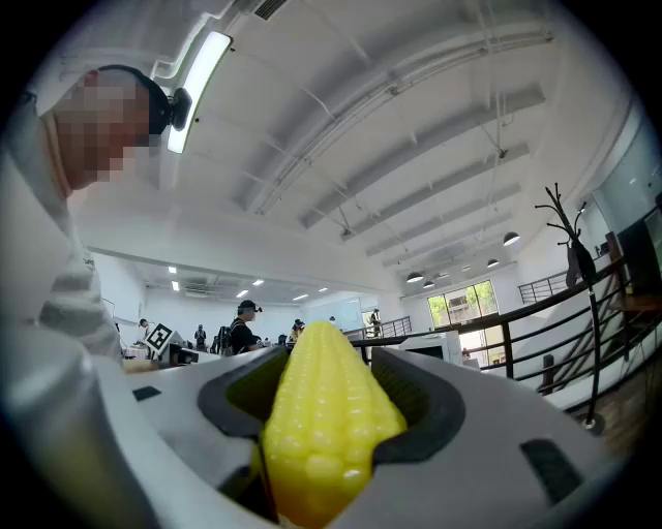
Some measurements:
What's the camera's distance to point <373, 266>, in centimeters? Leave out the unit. 602
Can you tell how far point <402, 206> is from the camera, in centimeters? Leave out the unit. 358
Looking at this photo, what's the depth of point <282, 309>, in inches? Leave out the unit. 290
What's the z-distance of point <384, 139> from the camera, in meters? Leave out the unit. 1.97
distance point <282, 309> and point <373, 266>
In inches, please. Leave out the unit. 187
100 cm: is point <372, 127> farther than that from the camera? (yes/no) yes
